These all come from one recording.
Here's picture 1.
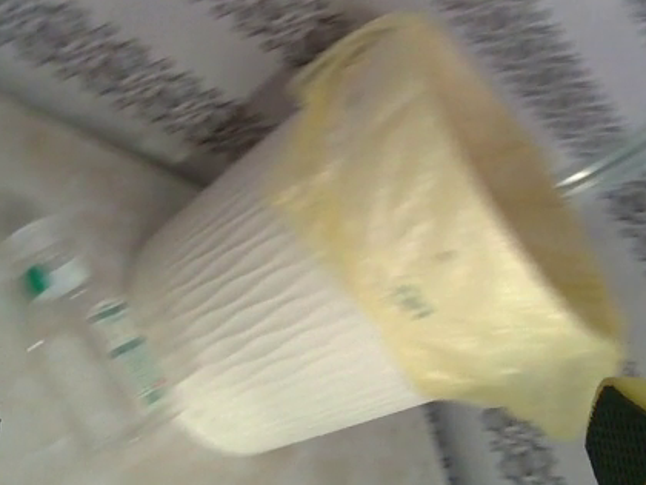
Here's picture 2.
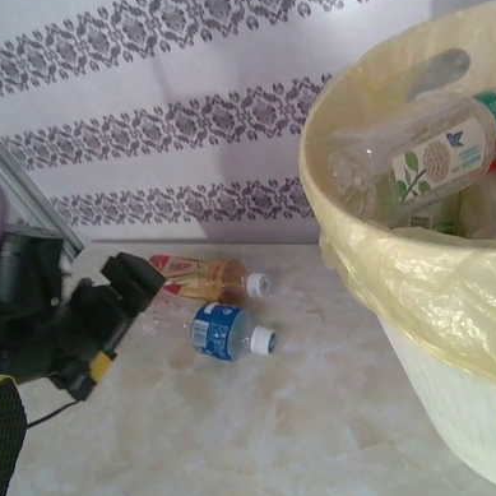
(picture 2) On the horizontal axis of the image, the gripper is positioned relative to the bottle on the left.
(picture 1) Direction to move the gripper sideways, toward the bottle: left.
